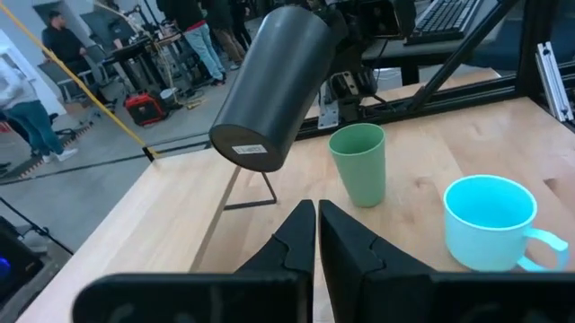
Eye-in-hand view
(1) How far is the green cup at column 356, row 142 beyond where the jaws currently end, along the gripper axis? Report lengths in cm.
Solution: Close to 36.6 cm.
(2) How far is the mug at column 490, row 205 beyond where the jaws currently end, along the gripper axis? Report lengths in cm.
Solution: Close to 22.0 cm.
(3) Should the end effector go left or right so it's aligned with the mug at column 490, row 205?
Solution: Right, that's it.
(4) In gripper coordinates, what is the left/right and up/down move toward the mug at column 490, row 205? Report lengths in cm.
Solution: The gripper should go 23.6 cm right and 11.3 cm down.
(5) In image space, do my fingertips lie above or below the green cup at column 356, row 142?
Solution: The fingertips appear below the green cup at column 356, row 142 in the picture.
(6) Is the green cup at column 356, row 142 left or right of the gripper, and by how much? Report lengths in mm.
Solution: Looks like 98 mm right.
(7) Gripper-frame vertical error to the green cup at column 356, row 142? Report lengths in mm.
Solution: Shift 74 mm down.
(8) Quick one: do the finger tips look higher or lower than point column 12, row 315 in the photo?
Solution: The finger tips are higher in the photo.
